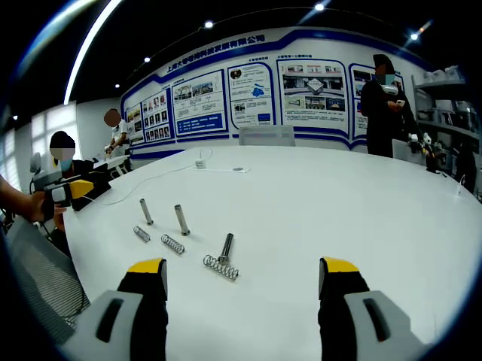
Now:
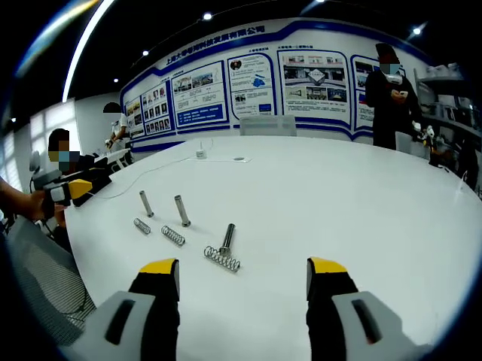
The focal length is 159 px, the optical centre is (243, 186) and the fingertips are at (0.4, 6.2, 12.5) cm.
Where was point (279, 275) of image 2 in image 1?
[277, 284]
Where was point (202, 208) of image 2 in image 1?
[202, 217]
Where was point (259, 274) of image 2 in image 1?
[257, 282]
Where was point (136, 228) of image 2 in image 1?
[136, 235]
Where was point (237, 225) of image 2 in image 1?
[235, 234]
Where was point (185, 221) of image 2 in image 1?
[184, 230]
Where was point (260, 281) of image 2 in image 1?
[258, 290]
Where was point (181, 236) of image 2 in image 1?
[180, 245]
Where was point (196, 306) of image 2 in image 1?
[195, 316]
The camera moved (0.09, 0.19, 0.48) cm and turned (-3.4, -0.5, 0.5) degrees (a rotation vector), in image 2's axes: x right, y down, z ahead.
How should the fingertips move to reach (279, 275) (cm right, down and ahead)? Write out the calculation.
Match in image 1: (277, 284)
Lens distortion: too large to triangulate
Depth by eye: about 16.3 cm
Right of the camera: about 4.2 cm
Down from the camera: about 10.6 cm
From the fingertips = (right, down, depth) - fingertips = (4.2, 10.6, 16.3) - (0.4, 6.2, 12.5) = (3.8, 4.4, 3.8) cm
Would the fingertips close on that exact spot? no
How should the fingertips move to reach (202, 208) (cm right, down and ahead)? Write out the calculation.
Match in image 1: (202, 217)
Lens distortion: small
Corrected for the turn = (202, 217) rotated by (3.4, 0.5, -0.5) degrees = (204, 208)
Shift in x = 204 - 202 = 2 px, too small to triangulate
Depth by eye: about 31.0 cm
Right of the camera: about -8.4 cm
Down from the camera: about 4.5 cm
From the fingertips = (right, down, depth) - fingertips = (-8.4, 4.5, 31.0) - (0.4, 6.2, 12.5) = (-8.8, -1.7, 18.5) cm
Would the fingertips close on that exact spot? no
